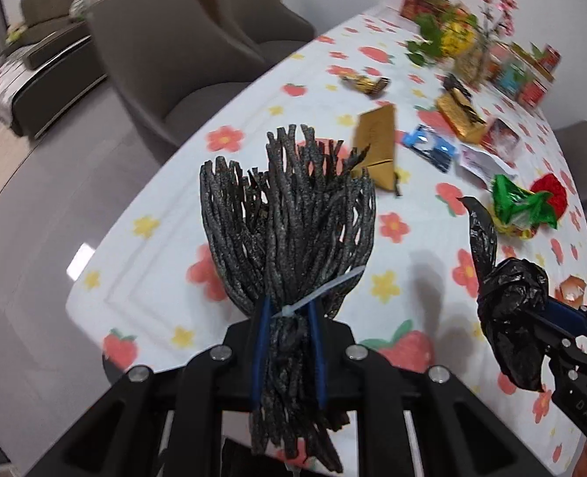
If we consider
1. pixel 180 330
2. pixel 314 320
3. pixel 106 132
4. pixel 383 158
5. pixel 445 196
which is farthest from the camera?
pixel 106 132

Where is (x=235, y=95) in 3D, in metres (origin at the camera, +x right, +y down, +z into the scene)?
(-0.183, -0.455, 0.761)

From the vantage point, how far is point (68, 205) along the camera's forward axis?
0.990m

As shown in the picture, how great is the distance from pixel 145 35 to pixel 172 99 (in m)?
0.253

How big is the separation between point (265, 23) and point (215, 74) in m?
0.430

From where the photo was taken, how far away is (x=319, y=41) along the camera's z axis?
443mm

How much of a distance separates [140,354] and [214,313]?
73 millimetres

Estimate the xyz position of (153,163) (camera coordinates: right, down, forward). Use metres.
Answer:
(-0.683, -0.367, 1.155)

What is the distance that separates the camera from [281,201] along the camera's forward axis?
0.129 meters

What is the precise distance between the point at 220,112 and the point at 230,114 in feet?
0.046

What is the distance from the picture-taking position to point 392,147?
242 mm

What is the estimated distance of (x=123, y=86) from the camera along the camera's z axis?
0.444 metres

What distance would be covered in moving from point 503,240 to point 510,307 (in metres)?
0.214

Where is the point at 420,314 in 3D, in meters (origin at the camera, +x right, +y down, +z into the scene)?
(0.117, 0.070, 0.222)

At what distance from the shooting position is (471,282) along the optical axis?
0.799 feet

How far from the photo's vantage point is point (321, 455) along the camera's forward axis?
0.083 metres

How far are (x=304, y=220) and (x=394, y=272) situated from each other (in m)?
0.146

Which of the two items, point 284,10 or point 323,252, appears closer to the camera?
point 323,252

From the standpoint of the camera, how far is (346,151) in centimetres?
29.9

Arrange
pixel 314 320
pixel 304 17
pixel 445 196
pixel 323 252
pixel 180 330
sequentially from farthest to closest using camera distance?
pixel 304 17 > pixel 445 196 > pixel 180 330 > pixel 323 252 > pixel 314 320

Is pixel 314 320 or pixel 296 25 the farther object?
pixel 296 25

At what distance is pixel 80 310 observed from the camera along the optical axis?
18.0cm

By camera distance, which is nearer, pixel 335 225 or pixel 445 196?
pixel 335 225
